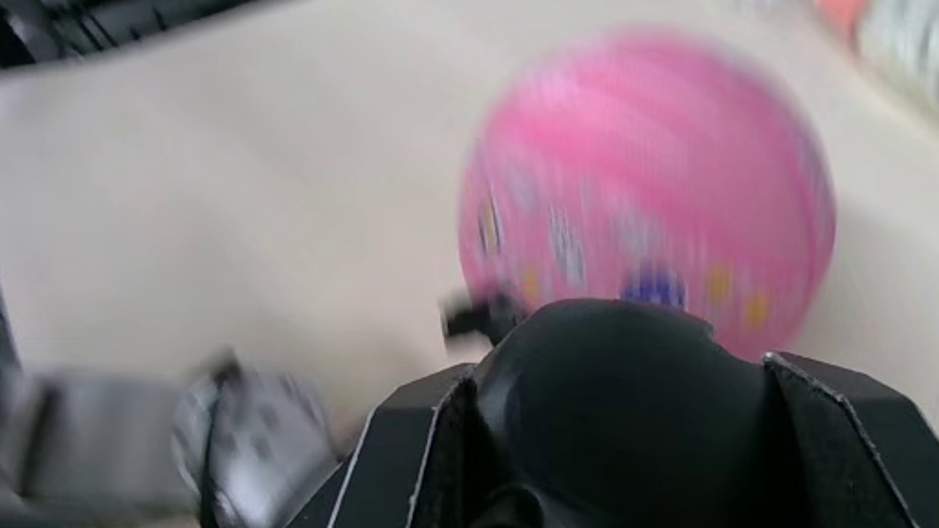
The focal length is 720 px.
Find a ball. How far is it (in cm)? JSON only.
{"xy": [644, 169], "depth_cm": 28.7}
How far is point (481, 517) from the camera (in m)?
0.081
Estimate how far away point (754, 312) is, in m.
0.312
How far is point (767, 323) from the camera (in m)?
0.321
